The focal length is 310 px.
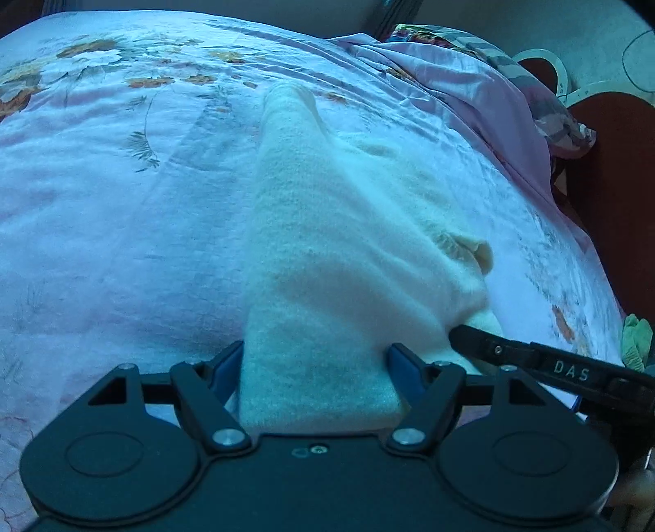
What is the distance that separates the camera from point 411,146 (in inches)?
15.57

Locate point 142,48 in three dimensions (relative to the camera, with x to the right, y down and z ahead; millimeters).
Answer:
(-289, -373, 326)

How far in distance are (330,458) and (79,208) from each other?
0.19 metres

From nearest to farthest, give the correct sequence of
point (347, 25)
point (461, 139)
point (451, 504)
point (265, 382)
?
point (451, 504) < point (265, 382) < point (461, 139) < point (347, 25)

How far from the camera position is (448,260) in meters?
0.20

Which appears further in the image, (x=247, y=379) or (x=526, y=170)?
(x=526, y=170)

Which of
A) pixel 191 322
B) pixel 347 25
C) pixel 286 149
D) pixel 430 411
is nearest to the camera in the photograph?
pixel 430 411

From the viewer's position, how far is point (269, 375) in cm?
11.3

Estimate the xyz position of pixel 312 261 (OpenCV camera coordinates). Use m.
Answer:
(-0.003, -0.007, 0.136)

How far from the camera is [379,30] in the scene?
4.157 feet

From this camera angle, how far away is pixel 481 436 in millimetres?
55

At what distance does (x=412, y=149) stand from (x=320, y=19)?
5.035 feet

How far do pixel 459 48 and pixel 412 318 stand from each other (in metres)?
0.94

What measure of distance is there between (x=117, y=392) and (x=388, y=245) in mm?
158

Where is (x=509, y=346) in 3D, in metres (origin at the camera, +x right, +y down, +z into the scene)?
(0.108, 0.039, 0.147)

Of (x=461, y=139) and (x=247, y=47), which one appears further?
(x=461, y=139)

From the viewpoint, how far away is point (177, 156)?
0.20 metres

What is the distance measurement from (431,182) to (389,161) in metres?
0.05

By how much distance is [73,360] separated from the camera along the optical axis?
10.0 cm

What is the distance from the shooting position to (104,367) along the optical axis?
0.349 ft

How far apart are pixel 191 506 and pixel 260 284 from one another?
0.10 meters

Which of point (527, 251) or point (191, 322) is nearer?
point (191, 322)

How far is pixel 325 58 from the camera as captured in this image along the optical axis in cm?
60.0
